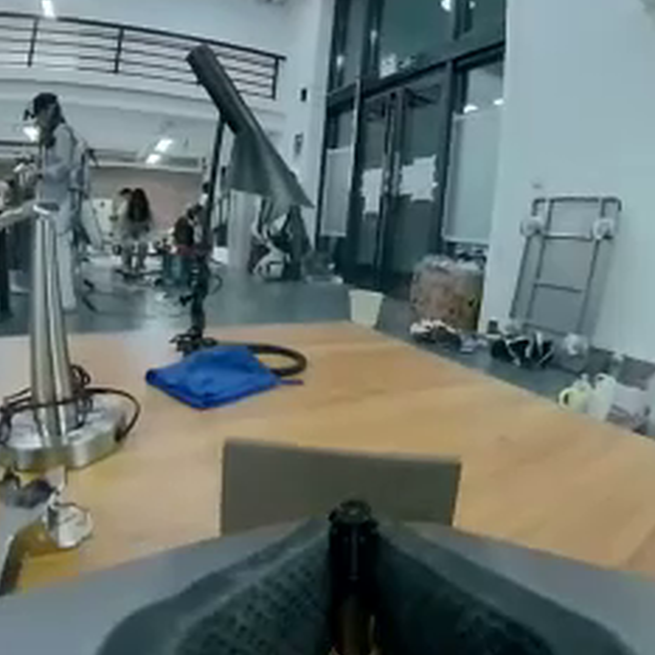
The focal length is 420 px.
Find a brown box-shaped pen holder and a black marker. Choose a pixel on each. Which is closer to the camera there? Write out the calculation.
Brown box-shaped pen holder: at (282, 482), depth: about 13.8 cm
Black marker: at (352, 625), depth: about 9.5 cm
Compare the depths: 9.5 < 13.8
Closer to the camera: black marker
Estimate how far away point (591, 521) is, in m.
0.349
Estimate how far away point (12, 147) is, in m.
3.984
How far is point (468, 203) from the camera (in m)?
3.740
